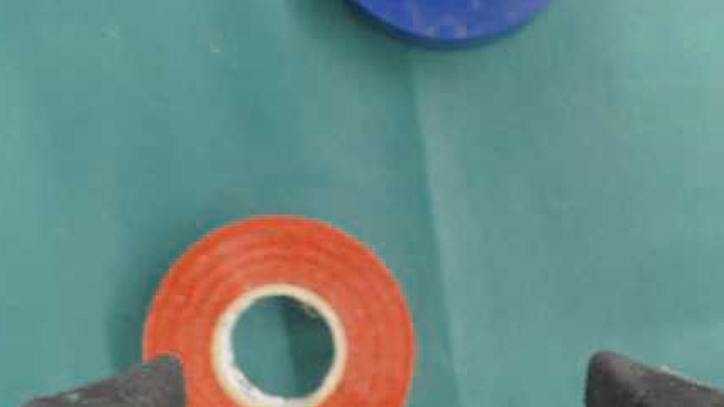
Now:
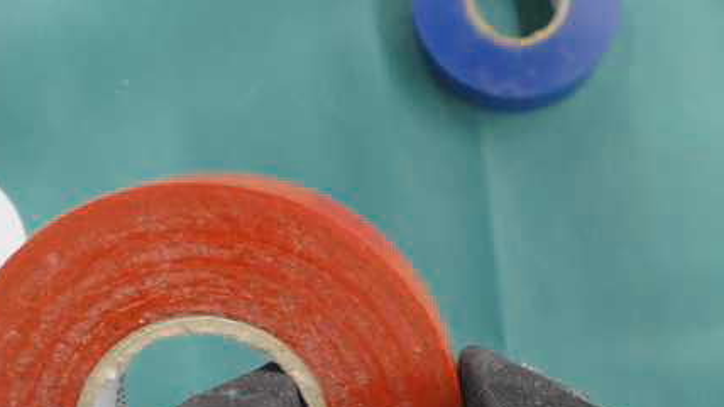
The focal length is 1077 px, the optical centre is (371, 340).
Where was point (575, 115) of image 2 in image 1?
[536, 51]
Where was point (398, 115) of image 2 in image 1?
[305, 62]
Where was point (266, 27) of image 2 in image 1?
out of view
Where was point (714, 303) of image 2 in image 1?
[715, 290]
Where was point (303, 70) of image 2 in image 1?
[178, 5]
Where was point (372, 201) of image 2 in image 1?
[279, 179]
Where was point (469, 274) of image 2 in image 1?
[406, 268]
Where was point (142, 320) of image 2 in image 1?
moved
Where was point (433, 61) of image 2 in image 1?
out of view
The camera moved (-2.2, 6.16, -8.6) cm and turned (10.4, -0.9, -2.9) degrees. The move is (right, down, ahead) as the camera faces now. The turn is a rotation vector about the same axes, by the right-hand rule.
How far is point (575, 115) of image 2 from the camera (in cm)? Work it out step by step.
Match in image 1: (536, 51)
Lens distortion: small
With the camera's turn undone = (536, 51) rotated by (-10.4, 0.9, 2.9) degrees = (557, 261)
Shift in y = 261 - 115 = 146 px
Pixels from centre = 261 - 340 = -79 px
Depth = (focal length × move down - pixels from centre × move ahead) / shift = (1077 × 6.16 - (-79) × (-8.6)) / 146 = (6634.32 - 679.4) / 146 = 5954.92 / 146 = 40.8 cm
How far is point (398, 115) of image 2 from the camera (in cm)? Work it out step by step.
Match in image 1: (305, 62)
Lens distortion: small
With the camera's turn undone = (305, 62) rotated by (-10.4, 0.9, 2.9) degrees = (333, 261)
Shift in y = 261 - 115 = 146 px
Pixels from centre = 261 - 340 = -79 px
Depth = (focal length × move down - pixels from centre × move ahead) / shift = (1077 × 6.16 - (-79) × (-8.6)) / 146 = (6634.32 - 679.4) / 146 = 5954.92 / 146 = 40.8 cm
